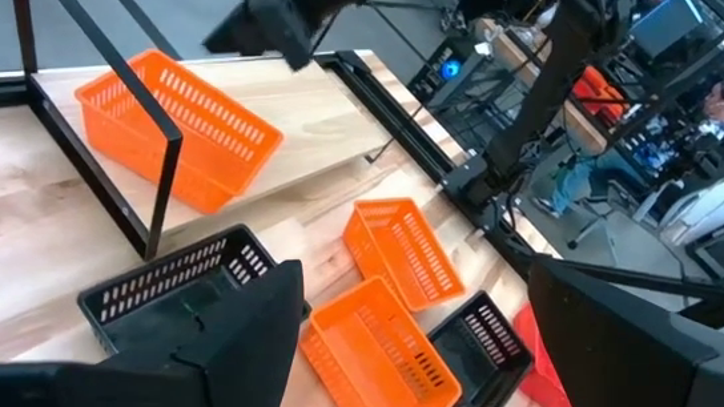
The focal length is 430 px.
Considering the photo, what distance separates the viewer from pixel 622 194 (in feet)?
10.329

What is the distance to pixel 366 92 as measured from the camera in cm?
82.5

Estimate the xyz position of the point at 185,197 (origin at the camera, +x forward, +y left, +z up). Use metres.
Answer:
(0.397, 0.160, 0.005)

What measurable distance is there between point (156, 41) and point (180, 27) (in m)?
0.205

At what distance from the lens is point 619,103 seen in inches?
80.34

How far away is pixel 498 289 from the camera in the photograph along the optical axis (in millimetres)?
703

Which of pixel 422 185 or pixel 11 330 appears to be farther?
pixel 422 185

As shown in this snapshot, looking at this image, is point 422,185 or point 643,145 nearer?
point 422,185

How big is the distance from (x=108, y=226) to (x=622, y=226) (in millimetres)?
3815

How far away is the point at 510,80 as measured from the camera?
286.9 centimetres

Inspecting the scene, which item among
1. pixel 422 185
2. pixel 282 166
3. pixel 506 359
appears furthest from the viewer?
pixel 422 185

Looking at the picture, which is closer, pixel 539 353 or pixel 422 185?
pixel 539 353

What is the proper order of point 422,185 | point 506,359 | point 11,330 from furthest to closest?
1. point 422,185
2. point 506,359
3. point 11,330

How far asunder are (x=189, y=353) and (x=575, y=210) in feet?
11.970

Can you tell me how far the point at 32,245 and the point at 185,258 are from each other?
0.120 m

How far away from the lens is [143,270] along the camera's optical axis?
344 mm

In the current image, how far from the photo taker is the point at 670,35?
273.0 centimetres

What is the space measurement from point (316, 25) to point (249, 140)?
14.4 centimetres

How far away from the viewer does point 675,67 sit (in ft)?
8.957

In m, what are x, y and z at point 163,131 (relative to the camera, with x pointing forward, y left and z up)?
(0.278, 0.127, 0.046)

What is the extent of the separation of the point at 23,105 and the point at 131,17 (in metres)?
1.768

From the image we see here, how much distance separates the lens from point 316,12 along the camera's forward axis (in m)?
0.349

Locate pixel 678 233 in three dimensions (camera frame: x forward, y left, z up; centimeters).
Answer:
(349.7, -265.8, -25.2)
